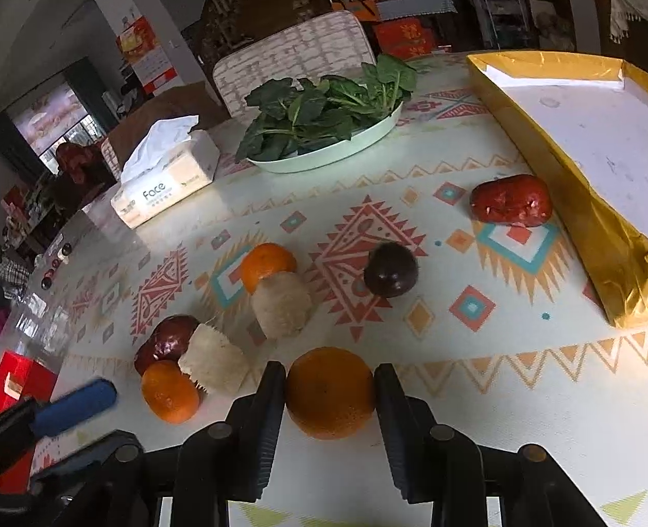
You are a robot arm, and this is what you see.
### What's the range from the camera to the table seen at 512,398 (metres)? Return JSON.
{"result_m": 0.10}

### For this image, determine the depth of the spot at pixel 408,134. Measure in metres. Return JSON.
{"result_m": 0.26}

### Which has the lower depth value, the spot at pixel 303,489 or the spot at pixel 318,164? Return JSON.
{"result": "spot at pixel 303,489"}

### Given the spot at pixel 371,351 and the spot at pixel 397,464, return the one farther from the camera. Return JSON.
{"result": "spot at pixel 371,351"}

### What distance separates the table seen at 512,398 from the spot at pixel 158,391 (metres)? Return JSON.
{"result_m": 0.16}

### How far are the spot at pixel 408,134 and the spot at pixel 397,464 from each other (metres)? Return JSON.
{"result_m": 0.26}

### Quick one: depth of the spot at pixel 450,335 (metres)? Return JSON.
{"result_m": 0.13}

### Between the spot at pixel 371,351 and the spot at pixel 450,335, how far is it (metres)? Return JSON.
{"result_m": 0.04}

